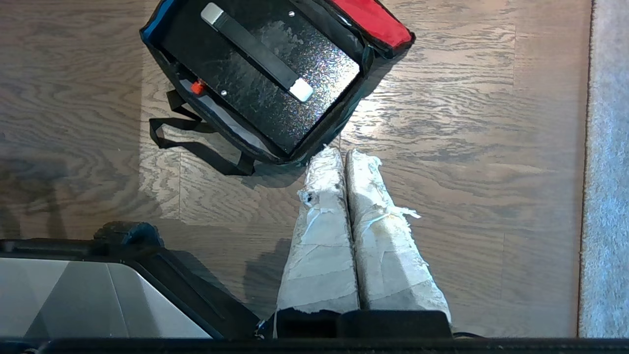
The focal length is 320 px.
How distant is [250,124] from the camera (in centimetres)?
45.8

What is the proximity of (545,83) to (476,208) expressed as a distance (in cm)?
26.6

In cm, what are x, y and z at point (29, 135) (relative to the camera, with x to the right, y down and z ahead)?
(-55.1, -8.6, 60.2)

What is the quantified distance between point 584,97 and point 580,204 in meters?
0.202

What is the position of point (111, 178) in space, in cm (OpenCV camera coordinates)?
(-39.1, -0.4, 60.1)

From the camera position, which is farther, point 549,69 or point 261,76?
point 549,69

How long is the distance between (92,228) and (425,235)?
63.7 centimetres

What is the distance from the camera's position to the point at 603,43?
1.879ft

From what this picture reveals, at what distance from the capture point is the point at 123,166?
0.600 m

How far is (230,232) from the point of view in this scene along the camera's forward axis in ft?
1.969

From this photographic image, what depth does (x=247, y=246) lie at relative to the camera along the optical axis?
600 millimetres

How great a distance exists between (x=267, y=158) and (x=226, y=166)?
6.88 inches

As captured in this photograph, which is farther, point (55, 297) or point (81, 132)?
point (81, 132)

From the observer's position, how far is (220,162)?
59.5cm

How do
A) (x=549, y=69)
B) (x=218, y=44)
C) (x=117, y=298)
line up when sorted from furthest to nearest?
(x=549, y=69), (x=218, y=44), (x=117, y=298)

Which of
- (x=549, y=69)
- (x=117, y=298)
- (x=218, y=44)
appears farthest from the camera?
(x=549, y=69)

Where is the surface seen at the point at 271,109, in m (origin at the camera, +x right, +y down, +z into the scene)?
(-0.064, -0.101, 0.453)

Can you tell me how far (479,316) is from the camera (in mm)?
597

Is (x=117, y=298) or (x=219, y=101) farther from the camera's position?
(x=219, y=101)

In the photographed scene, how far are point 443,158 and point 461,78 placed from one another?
0.153 metres

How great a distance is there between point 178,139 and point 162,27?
21.1 cm

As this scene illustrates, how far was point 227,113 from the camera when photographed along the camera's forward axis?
1.507ft

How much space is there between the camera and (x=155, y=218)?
0.602 metres
